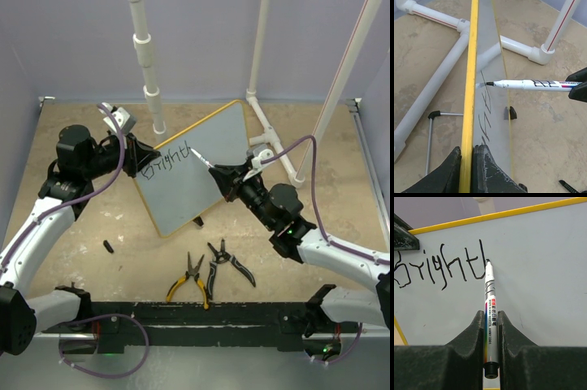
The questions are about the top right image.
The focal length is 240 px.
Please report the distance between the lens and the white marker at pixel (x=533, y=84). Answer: around 223 millimeters
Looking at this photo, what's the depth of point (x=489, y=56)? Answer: around 229 millimeters
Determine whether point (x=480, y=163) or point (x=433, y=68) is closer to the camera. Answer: point (x=480, y=163)
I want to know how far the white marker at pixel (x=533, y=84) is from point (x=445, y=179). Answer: around 154 millimeters
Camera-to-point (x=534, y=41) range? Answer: around 637 millimeters
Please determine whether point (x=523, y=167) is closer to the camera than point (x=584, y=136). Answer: yep
